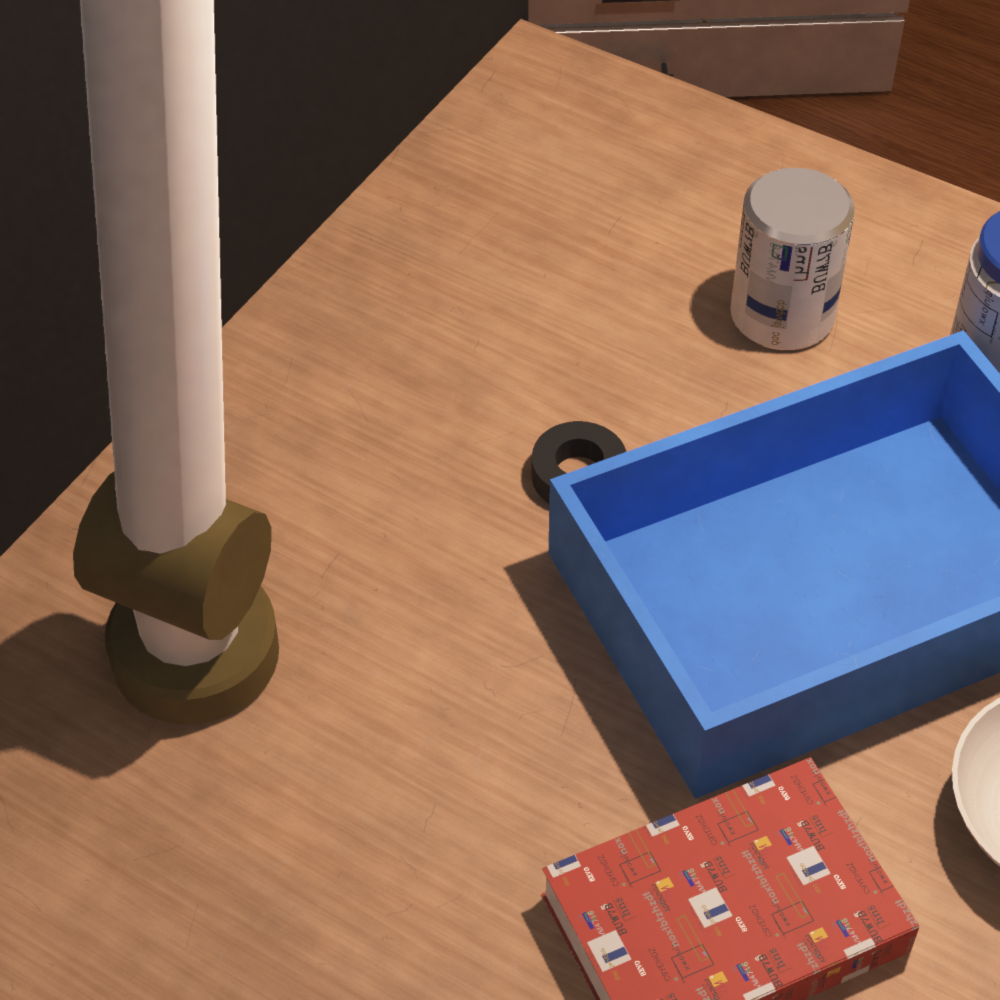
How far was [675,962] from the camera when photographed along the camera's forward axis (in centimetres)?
107.8

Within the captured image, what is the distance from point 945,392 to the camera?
1339 millimetres

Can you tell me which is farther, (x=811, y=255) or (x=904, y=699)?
(x=811, y=255)

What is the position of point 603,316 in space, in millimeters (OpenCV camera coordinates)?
(74, -130, 1424)

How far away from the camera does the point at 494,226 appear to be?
4.861ft

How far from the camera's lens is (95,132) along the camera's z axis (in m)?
0.95

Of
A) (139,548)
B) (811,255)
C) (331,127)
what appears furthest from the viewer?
(331,127)

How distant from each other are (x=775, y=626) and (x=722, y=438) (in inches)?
4.83

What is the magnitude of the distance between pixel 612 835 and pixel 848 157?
61.8 centimetres

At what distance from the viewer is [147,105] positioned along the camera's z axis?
3.043ft

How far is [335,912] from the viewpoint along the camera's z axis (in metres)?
1.13

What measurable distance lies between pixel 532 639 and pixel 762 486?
195 mm

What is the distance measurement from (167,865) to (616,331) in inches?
19.78

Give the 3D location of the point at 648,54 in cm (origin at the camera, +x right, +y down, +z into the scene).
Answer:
(21.0, -63.0, 283.3)

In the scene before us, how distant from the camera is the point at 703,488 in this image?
4.256 feet

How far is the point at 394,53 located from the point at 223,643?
1.654ft

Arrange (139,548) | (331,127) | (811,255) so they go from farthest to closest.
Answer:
(331,127), (811,255), (139,548)

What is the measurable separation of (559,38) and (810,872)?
78.0 centimetres

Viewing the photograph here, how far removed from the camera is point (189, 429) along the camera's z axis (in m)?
1.06

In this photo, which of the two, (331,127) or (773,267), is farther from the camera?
(331,127)

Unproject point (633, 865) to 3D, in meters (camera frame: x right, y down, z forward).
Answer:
(0.074, 0.203, 1.115)

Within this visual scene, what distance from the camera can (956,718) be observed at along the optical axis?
1.21 m

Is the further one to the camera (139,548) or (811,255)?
(811,255)
